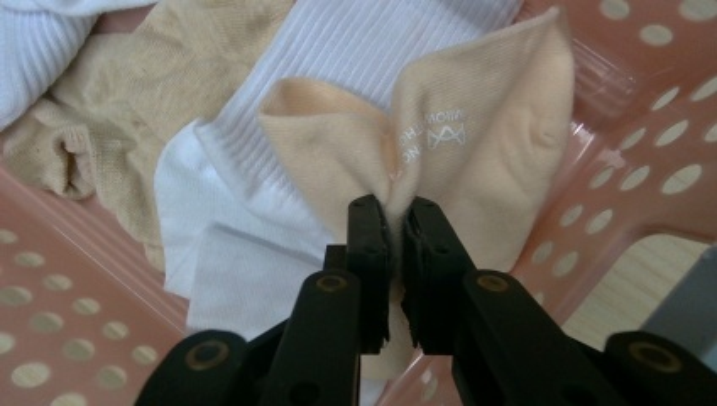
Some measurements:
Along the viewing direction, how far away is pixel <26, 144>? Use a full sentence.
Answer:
The estimated depth of pixel <26, 144> from the camera is 152 millimetres.
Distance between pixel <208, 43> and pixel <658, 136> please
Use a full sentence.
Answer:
The straight-line distance between pixel <208, 43> and pixel <658, 136> is 148 millimetres.
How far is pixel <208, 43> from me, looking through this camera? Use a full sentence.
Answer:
Relative to the camera, pixel <208, 43> sits at a depth of 133 millimetres.
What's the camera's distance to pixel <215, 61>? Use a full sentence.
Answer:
The distance from the camera to pixel <215, 61> is 132 millimetres.
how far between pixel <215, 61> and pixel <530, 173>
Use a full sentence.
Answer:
Taking depth into account, pixel <215, 61> and pixel <530, 173> are 113 millimetres apart.
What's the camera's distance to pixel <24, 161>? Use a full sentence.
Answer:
Measured from the camera, pixel <24, 161> is 153 millimetres away.
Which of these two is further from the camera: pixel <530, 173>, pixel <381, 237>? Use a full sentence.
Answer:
Comparing pixel <530, 173> with pixel <381, 237>, the object at greater depth is pixel <530, 173>.
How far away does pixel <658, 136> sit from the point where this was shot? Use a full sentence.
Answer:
In camera coordinates, pixel <658, 136> has a depth of 104 millimetres.
